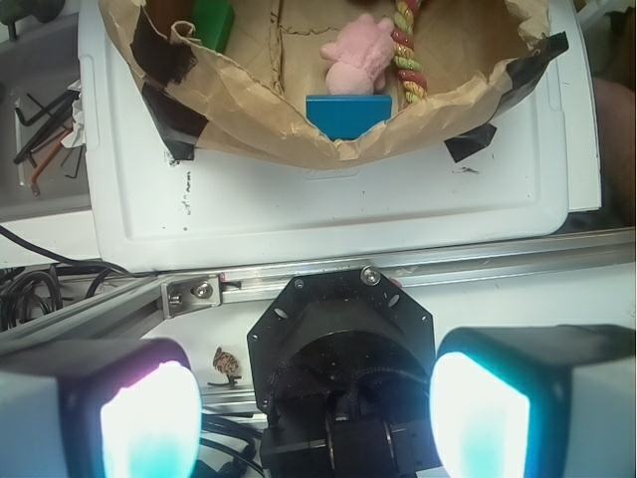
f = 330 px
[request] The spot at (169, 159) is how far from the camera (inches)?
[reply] Maybe 11.6 in.
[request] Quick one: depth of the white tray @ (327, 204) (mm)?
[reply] Estimated at 290 mm.
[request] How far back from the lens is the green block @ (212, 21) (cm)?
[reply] Roughly 25.0 cm.
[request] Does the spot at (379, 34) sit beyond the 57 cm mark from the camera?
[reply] No
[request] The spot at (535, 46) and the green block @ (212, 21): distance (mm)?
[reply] roughly 226 mm
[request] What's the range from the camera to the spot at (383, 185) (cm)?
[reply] Close to 28.6 cm.
